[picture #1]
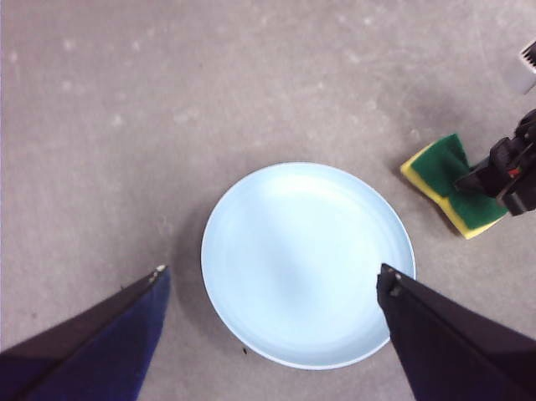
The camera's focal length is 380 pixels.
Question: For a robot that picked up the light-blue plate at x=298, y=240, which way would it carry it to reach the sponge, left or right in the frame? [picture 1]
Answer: right

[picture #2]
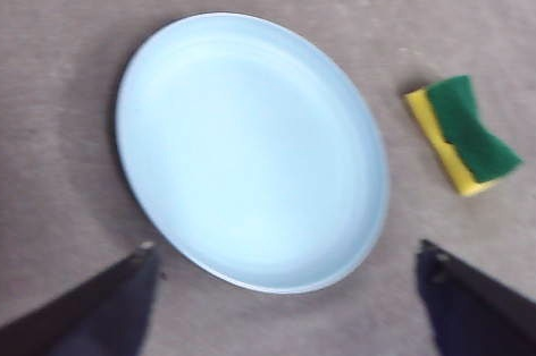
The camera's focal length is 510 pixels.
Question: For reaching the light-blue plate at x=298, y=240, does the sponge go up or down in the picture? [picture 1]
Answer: down

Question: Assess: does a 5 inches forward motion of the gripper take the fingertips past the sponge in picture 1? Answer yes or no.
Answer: no

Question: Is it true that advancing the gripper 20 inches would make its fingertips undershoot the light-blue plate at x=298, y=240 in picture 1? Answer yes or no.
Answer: no

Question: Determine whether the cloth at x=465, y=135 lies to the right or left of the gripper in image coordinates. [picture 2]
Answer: right

